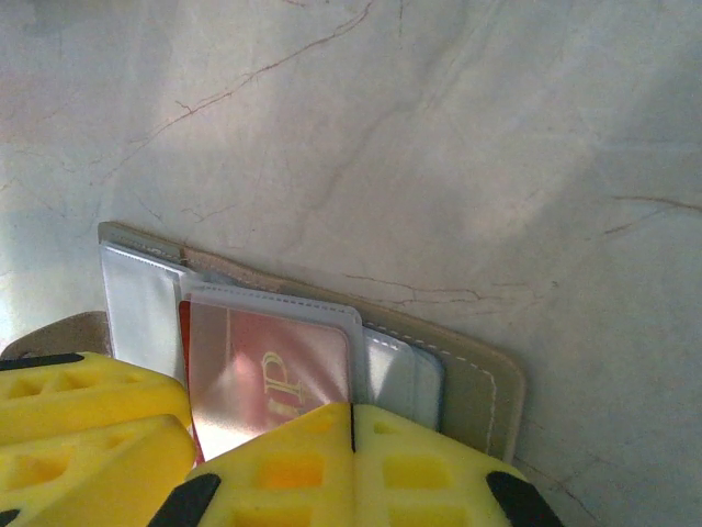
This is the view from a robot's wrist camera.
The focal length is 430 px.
Q1. Tell me which of the surface at <208, 116> and the pale grey-blue card at <402, 373> sits nearer to the lens.
A1. pale grey-blue card at <402, 373>

Q2. Tell me which of the card holder at <483, 383> and the red card at <273, 357> sits nearer to the lens.
A2. card holder

Q3. Tell me which of the surface at <338, 317> and the surface at <563, 86> sits nearer to the lens.
A3. surface at <563, 86>

